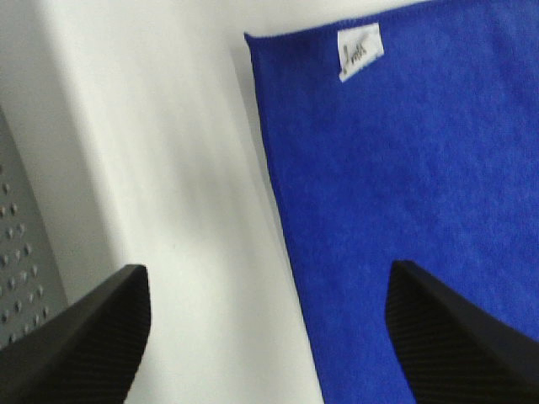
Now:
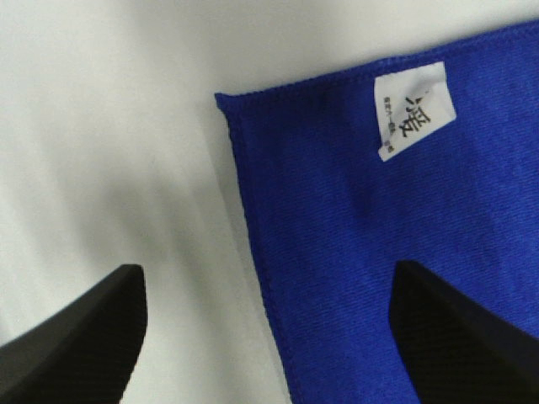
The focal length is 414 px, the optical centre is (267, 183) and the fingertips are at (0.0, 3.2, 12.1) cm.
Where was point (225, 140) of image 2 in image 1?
[248, 66]
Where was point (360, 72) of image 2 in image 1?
[328, 28]
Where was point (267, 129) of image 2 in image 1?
[273, 60]
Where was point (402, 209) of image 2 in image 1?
[355, 118]
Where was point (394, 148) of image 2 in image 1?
[347, 71]
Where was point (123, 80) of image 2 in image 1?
[187, 26]
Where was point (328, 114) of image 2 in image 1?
[309, 54]
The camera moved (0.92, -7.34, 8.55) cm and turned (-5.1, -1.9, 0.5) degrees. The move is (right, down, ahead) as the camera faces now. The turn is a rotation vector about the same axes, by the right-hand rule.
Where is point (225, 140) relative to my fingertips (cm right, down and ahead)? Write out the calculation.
Same point in image 1: (248, 66)
Lens distortion: small
Without the rotation = (248, 66) rotated by (5.1, 1.9, -0.5) degrees = (260, 25)
Disparity in y = 25 - 140 = -115 px
Pixels from centre = 25 - 183 = -158 px
Depth = (focal length * move down - pixels from centre * move ahead) / disparity = (414 * (-7.34) - (-158) * 8.55) / (-115) = (-3038.76 - (-1350.9)) / (-115) = -1687.86 / (-115) = 14.7 cm
Right of the camera = (x - centre x) * depth / focal length = (225 - 267) * 14.7 / 414 = -1.5 cm
Down from the camera = (y - centre y) * depth / focal length = (140 - 183) * 14.7 / 414 = -1.5 cm
From the fingertips = (right, down, depth) - fingertips = (-1.5, -1.5, 14.7) - (0.0, 3.2, 12.1) = (-1.5, -4.7, 2.6) cm
Would the fingertips close on that exact spot? no
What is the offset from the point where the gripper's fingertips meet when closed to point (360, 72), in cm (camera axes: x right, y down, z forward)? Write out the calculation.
Same point in image 1: (328, 28)
Lens distortion: small
Without the rotation = (328, 28) rotated by (5.1, 1.9, -0.5) degrees = (343, -17)
Disparity in y = -17 - 72 = -89 px
Pixels from centre = -17 - 183 = -200 px
Depth = (focal length * move down - pixels from centre * move ahead) / disparity = (414 * (-7.34) - (-200) * 8.55) / (-89) = (-3038.76 - (-1710)) / (-89) = -1328.76 / (-89) = 14.9 cm
Right of the camera = (x - centre x) * depth / focal length = (360 - 267) * 14.9 / 414 = 3.3 cm
Down from the camera = (y - centre y) * depth / focal length = (72 - 183) * 14.9 / 414 = -4.0 cm
From the fingertips = (right, down, depth) - fingertips = (3.3, -4.0, 14.9) - (0.0, 3.2, 12.1) = (3.3, -7.2, 2.8) cm
Would the fingertips close on that exact spot? no
